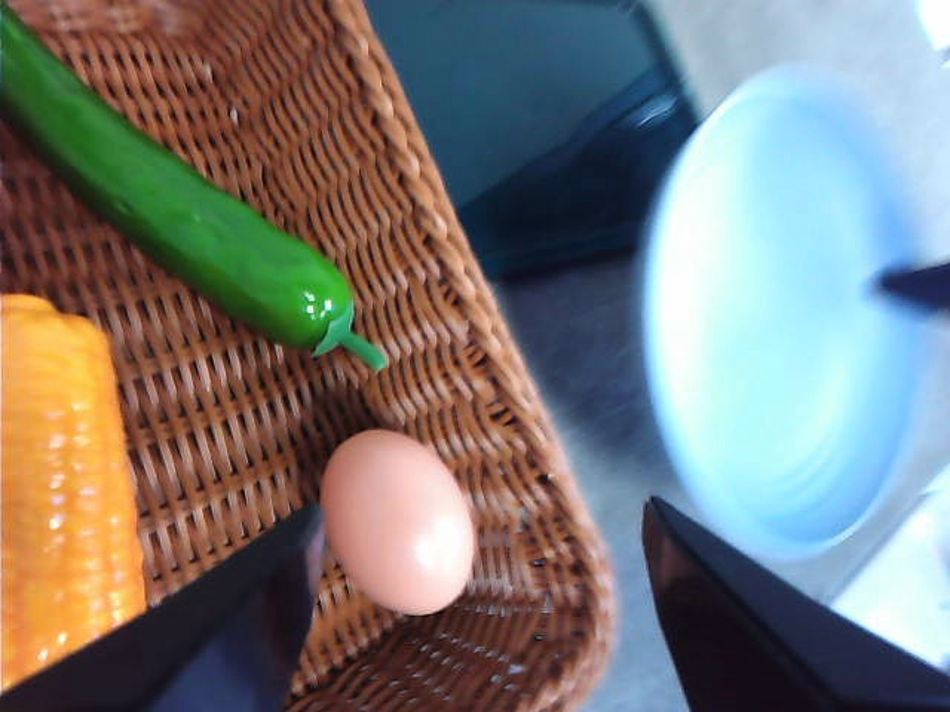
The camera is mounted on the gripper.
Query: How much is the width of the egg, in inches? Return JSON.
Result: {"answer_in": 1.6}
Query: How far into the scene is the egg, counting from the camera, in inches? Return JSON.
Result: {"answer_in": 7.9}
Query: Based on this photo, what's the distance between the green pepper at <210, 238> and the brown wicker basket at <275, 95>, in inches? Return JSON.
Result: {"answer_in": 2.8}
